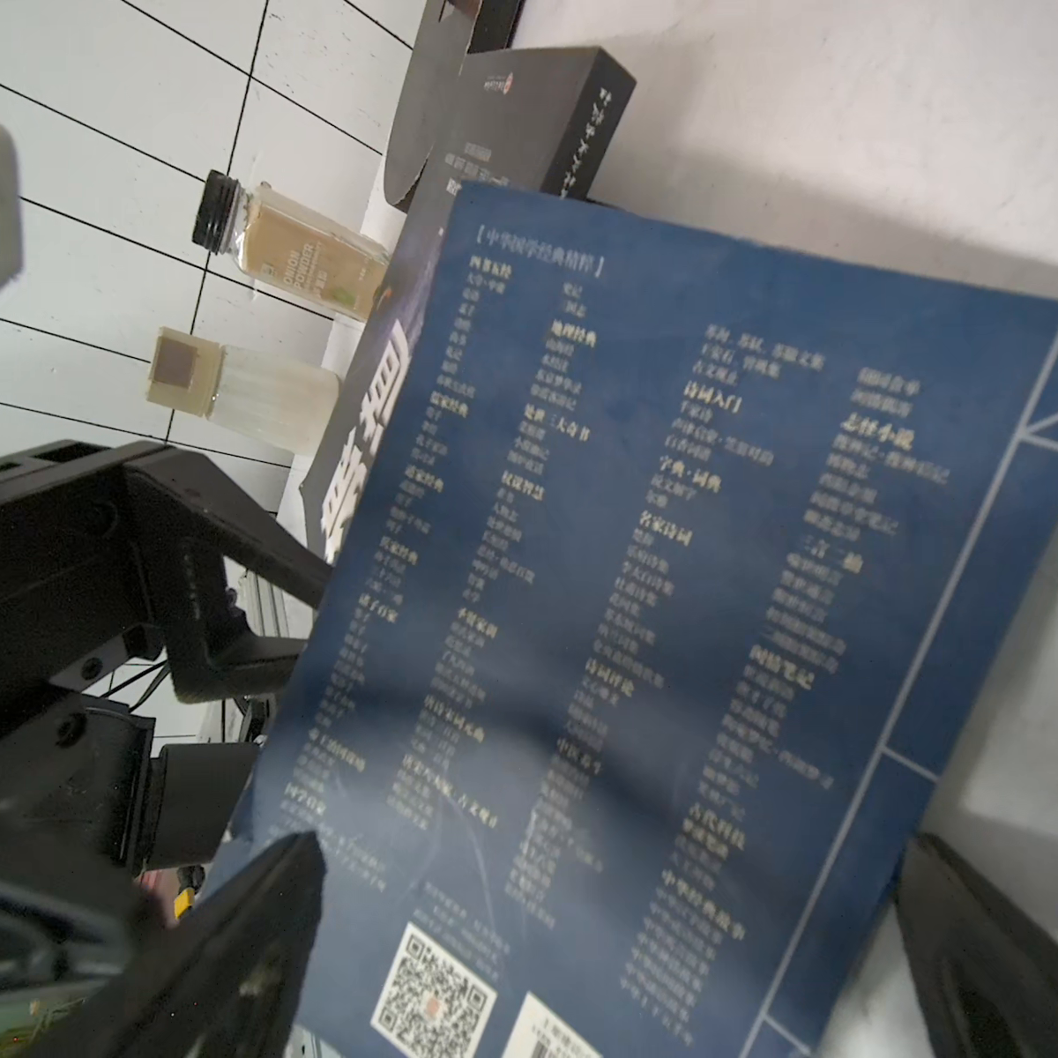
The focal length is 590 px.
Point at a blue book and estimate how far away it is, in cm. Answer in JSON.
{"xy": [729, 468], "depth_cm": 10.7}
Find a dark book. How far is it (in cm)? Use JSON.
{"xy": [540, 100], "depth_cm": 16.9}
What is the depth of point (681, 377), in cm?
11.2
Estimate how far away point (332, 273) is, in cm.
37.8
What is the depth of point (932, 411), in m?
0.093
